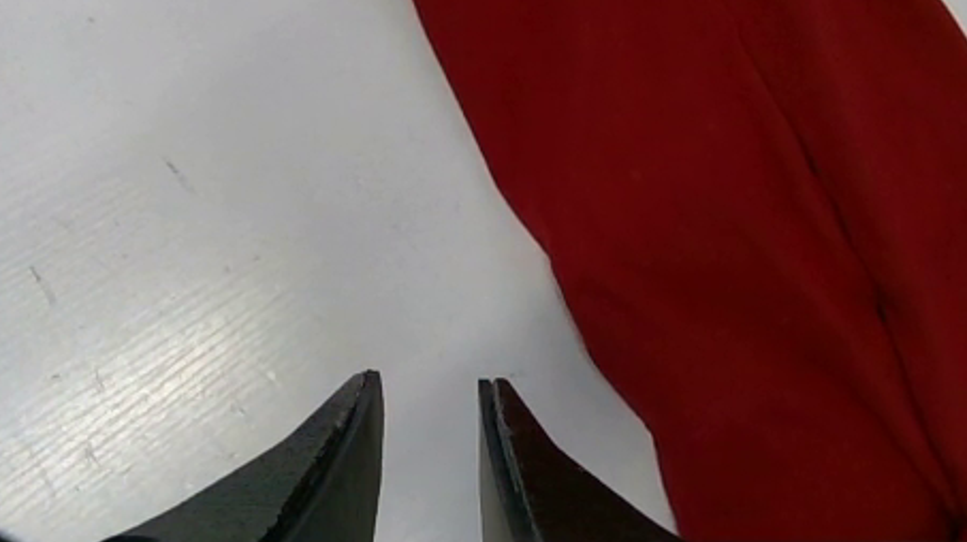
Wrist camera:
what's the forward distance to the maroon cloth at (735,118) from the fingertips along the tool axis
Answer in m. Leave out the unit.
0.193
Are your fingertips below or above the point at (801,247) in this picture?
below
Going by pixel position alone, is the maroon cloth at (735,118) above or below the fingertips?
above
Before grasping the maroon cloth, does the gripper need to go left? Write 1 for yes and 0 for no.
0
